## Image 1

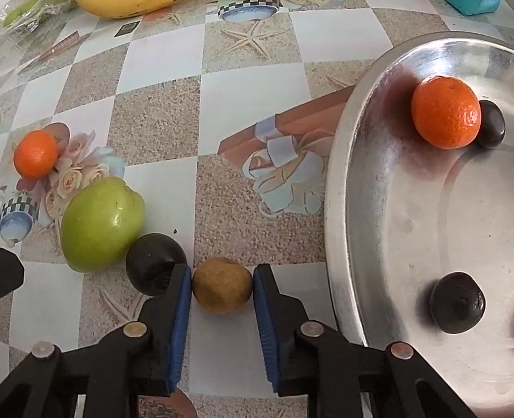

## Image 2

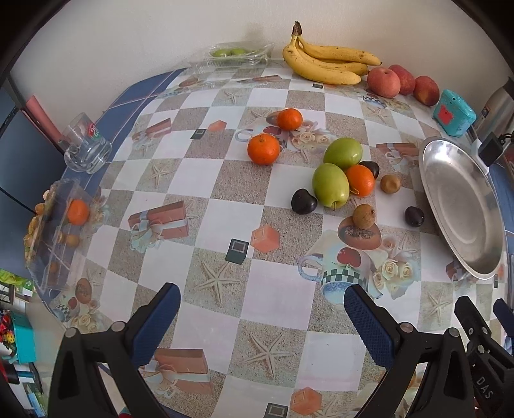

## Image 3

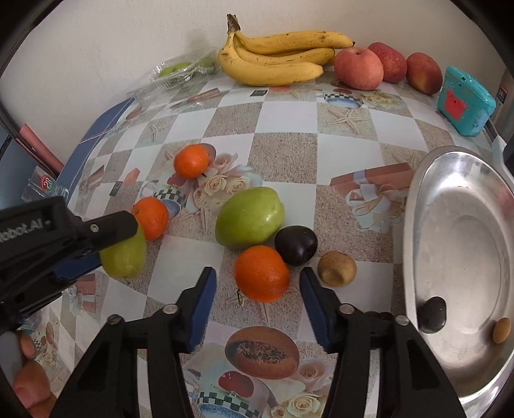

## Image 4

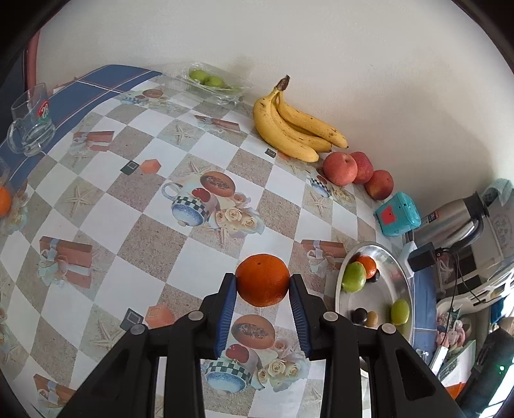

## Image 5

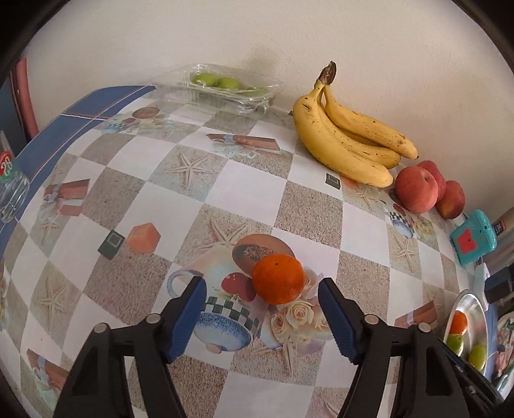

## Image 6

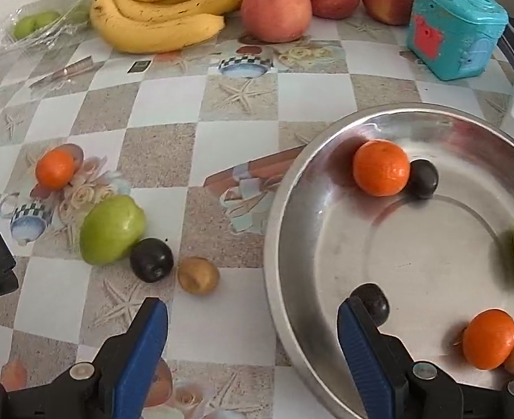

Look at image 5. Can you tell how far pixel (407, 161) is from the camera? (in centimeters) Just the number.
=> 29.8
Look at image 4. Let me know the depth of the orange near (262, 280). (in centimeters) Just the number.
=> 11.6
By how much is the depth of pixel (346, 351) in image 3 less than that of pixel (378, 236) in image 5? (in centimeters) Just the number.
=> 14.3
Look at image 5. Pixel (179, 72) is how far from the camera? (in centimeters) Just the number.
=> 25.2
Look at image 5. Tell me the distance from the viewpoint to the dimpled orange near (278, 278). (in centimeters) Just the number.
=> 12.3
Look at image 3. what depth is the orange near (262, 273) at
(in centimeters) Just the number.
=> 11.0
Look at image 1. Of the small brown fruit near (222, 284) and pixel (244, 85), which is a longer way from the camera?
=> pixel (244, 85)
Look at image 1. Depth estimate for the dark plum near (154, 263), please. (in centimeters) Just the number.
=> 12.3
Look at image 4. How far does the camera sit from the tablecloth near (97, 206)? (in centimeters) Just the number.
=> 18.6
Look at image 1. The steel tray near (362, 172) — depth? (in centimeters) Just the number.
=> 12.3
